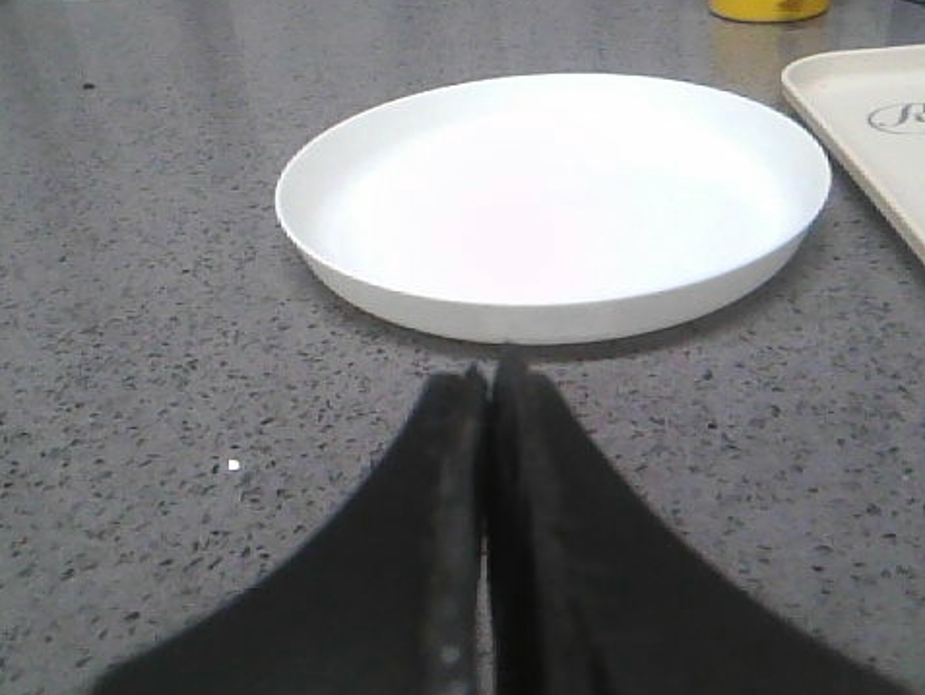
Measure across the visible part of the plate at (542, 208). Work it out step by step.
Real size ≈ 17.1 cm
Edge pixels: (276, 208), (819, 208)
Size in pixels = 819 − 276 = 543 px
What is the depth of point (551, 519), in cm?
8.0
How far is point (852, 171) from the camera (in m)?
0.335
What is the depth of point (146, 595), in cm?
19.6
